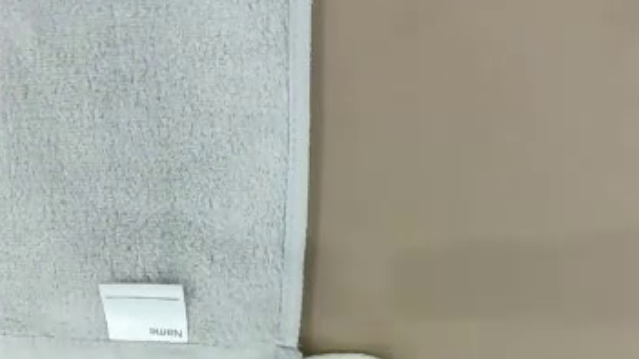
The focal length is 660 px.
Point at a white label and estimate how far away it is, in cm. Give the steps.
Location: (146, 312)
Endpoints: (104, 314), (184, 314)
Apparent size = 184 - 104 = 80 px
True size ~ 3.1 cm
Distance = focal length * true size / apparent size = 660 * 3.1 / 80 = 25.6 cm
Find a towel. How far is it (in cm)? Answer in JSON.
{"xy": [0, 57], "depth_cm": 21.6}
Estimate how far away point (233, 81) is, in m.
0.21
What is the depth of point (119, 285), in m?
0.24
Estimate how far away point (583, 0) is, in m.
0.20
